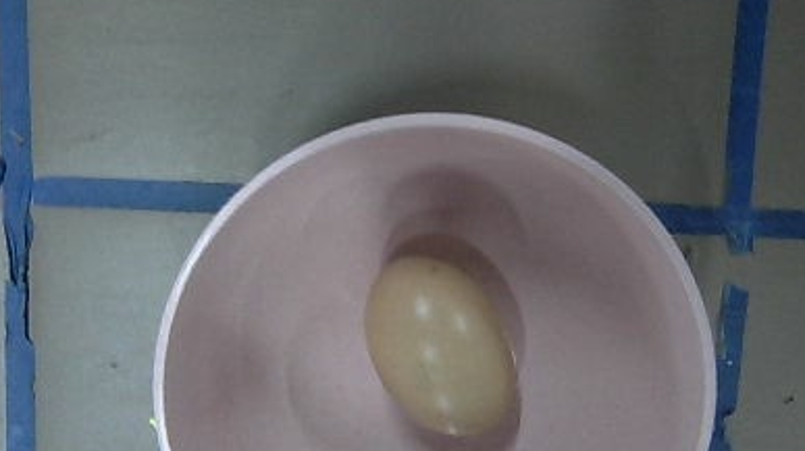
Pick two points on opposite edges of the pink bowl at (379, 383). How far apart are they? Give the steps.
Physical size: about 15.0 cm
Edge pixels: (154, 383), (714, 383)
Size in the image = 714 - 154 = 560 px
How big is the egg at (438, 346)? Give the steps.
Physical size: about 5.7 cm
Edge pixels: (399, 259), (478, 433)
Size in the image = sqrt((478 - 399)^2 + (433 - 259)^2) = 191 px
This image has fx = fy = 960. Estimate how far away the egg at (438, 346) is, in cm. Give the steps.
Depth = focal length * physical size / size in the image = 960 * 5.7 / 191 = 28.6 cm
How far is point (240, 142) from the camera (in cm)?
31.0
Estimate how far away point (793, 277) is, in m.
0.32
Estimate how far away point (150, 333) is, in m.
0.32
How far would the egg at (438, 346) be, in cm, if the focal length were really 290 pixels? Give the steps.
Depth = focal length * physical size / size in the image = 290 * 5.7 / 191 = 8.7 cm
